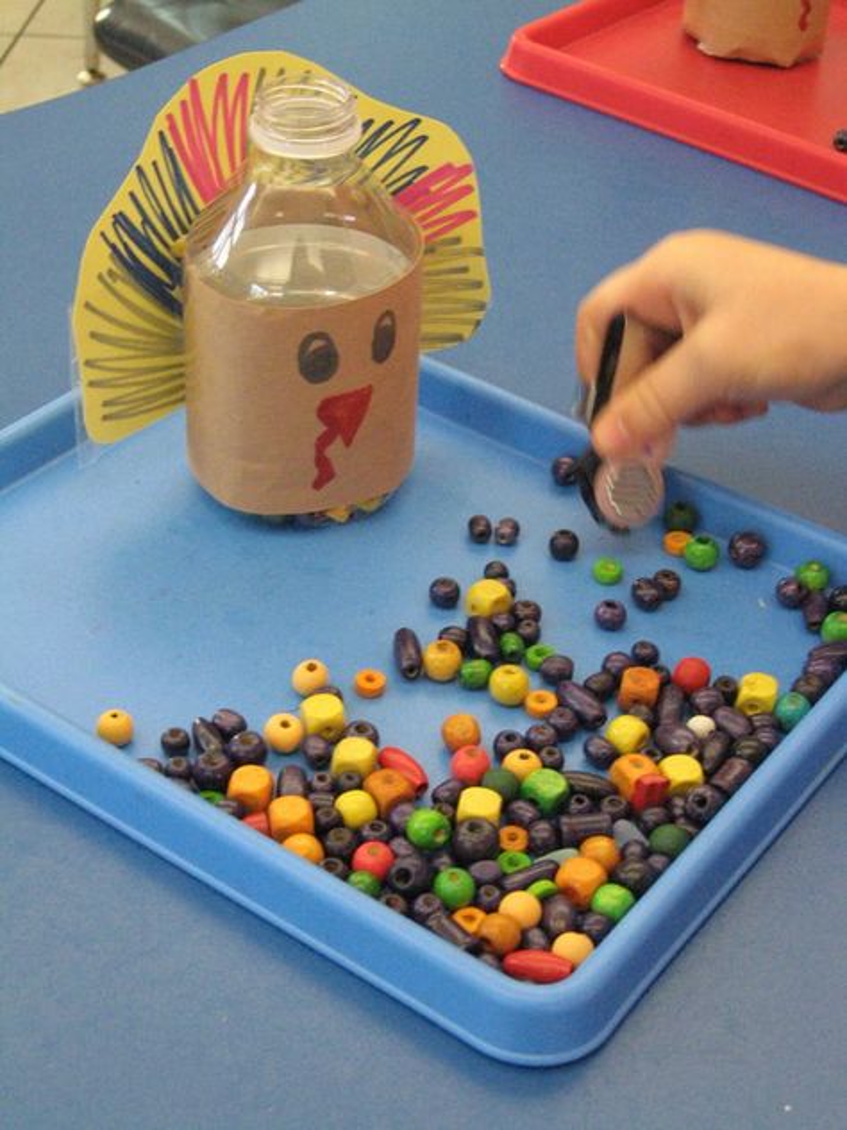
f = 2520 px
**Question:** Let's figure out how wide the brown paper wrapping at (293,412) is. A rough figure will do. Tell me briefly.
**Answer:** 7cm, roughly.

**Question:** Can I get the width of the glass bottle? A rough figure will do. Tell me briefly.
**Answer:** roughly 7cm

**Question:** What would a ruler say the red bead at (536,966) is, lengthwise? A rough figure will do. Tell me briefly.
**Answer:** 2cm.

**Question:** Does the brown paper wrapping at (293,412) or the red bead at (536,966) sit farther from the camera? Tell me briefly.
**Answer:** The more distant is the brown paper wrapping.

